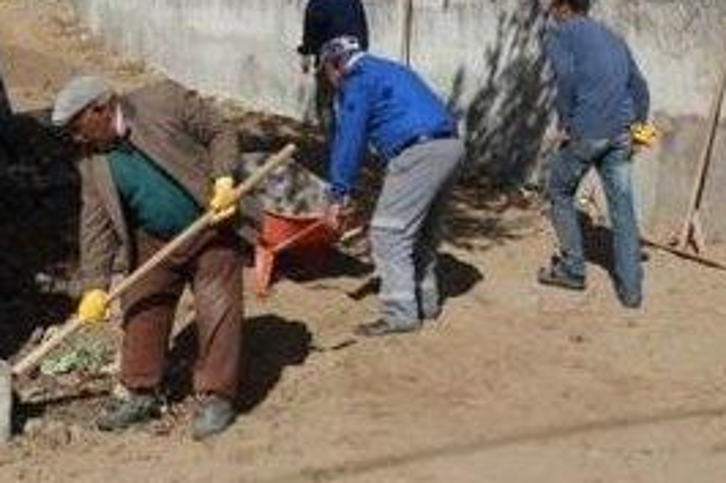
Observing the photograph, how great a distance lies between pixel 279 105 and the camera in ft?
47.4

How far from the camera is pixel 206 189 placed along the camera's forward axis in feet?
20.8

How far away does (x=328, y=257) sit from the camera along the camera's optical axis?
28.6 ft

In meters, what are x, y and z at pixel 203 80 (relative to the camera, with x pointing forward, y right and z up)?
(16.25, -1.75, 1.77)

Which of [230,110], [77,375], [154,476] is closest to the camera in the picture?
[154,476]

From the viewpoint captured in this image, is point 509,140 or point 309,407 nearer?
point 309,407

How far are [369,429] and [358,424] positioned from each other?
74 mm

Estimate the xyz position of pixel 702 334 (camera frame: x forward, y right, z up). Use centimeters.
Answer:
(754, 168, -46)

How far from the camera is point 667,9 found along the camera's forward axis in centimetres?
894

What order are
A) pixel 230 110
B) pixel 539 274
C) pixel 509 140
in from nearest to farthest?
pixel 539 274 < pixel 509 140 < pixel 230 110

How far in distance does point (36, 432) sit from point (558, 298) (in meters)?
3.04

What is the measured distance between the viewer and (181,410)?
662 cm

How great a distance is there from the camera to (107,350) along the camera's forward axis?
287 inches

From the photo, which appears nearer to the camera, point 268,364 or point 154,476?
point 154,476

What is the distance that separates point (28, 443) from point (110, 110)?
4.74ft

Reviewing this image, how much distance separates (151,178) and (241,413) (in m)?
1.12

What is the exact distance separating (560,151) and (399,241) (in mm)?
1208

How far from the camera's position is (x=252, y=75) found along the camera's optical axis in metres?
15.1

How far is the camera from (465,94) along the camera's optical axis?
36.3 feet

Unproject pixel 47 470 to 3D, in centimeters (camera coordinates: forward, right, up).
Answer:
(599, -128, -93)

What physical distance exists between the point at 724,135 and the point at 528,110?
2.01 meters

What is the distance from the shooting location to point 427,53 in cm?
1164

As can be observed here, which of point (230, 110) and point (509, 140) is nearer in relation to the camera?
point (509, 140)
